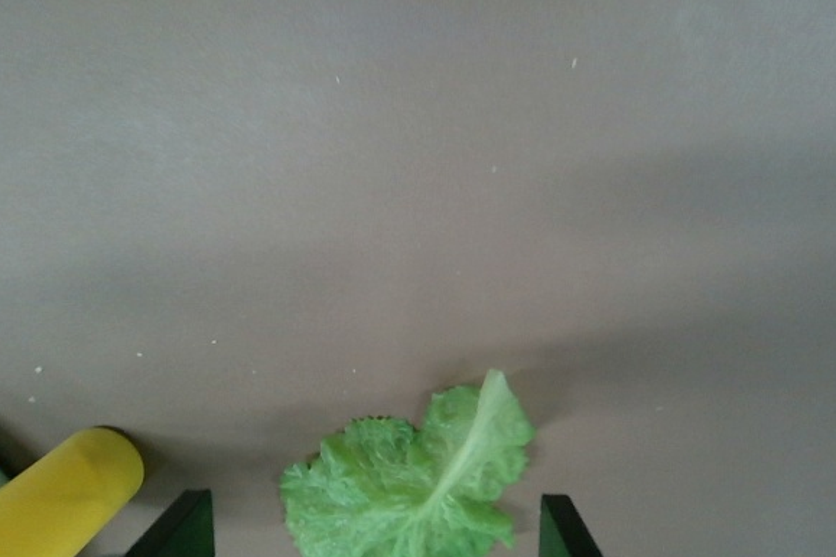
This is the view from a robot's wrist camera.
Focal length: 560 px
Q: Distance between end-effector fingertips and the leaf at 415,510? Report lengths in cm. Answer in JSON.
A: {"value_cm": 12.6}
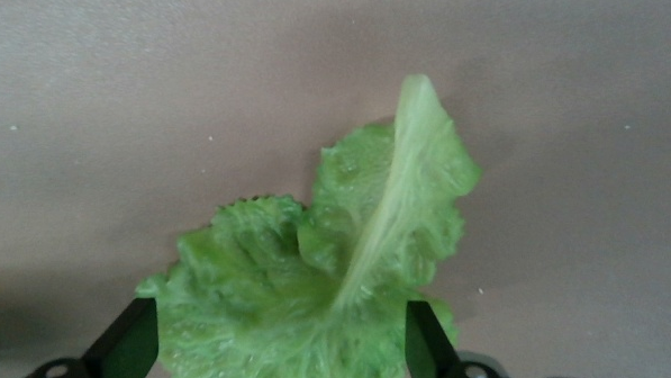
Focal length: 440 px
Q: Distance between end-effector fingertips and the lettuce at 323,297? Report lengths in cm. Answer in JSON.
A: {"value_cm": 1.6}
